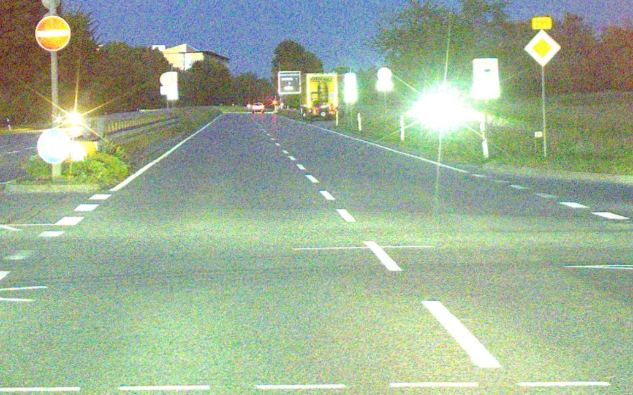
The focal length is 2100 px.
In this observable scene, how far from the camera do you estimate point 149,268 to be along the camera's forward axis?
1940 cm

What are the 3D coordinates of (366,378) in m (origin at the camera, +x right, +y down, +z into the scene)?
(0.28, 1.00, 11.73)

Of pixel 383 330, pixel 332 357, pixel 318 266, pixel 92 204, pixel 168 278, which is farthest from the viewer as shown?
pixel 92 204

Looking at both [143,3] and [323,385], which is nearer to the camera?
[323,385]

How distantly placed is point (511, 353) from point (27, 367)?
298 centimetres

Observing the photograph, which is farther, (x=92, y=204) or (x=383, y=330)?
(x=92, y=204)

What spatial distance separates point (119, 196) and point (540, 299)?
55.2ft

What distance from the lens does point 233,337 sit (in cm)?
1368

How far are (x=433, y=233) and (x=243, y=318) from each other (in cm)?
1000

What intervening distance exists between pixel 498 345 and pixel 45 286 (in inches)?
212

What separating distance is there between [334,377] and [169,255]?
9405 millimetres

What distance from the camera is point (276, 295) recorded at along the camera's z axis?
661 inches

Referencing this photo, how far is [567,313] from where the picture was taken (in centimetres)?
1544

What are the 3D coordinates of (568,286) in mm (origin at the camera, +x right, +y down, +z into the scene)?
(2107, 742, 17686)

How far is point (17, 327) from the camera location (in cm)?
1438

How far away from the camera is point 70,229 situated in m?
25.2

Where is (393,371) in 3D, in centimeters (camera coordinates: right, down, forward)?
(44, 99, 1213)

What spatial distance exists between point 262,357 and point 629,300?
471 centimetres

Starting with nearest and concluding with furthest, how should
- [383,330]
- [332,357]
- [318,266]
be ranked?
[332,357]
[383,330]
[318,266]

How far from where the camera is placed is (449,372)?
12.0m

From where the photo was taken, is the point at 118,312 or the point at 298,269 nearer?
the point at 118,312

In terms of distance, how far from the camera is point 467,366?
12196 millimetres

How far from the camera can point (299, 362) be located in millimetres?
12524
